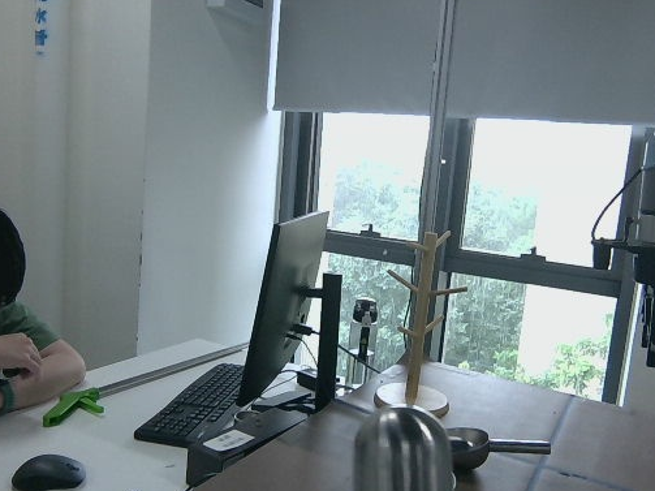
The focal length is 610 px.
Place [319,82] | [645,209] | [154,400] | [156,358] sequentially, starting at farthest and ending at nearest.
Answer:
[319,82] > [156,358] > [154,400] > [645,209]

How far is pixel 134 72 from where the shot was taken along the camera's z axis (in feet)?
7.588

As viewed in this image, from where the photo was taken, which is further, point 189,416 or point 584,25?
point 584,25

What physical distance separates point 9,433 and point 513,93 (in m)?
2.130

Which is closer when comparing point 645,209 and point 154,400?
point 645,209

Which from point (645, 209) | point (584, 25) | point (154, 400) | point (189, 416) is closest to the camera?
point (645, 209)

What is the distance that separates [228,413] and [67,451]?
317 millimetres

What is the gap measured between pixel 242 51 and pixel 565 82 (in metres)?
1.402

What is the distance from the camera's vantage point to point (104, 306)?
247.7 cm

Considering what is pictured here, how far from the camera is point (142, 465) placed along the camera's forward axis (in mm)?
1097

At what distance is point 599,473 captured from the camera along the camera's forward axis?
95.3 centimetres

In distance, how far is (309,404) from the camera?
134.8 cm

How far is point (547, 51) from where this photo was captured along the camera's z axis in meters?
2.405

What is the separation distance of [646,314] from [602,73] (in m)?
1.791

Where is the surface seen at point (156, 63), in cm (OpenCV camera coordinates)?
(-63.6, -68.1, 232.7)

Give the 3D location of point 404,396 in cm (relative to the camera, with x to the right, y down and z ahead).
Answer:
(15.6, 30.7, 121.6)

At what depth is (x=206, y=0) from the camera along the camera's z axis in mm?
2524

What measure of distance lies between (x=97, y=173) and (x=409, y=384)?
1.715 meters

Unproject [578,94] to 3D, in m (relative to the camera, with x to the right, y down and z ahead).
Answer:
(0.997, -0.600, 2.368)

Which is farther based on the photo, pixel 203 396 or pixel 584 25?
pixel 584 25

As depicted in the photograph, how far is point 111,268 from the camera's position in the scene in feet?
8.028

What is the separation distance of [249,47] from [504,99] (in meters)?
1.176

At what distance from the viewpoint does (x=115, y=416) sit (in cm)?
129.5
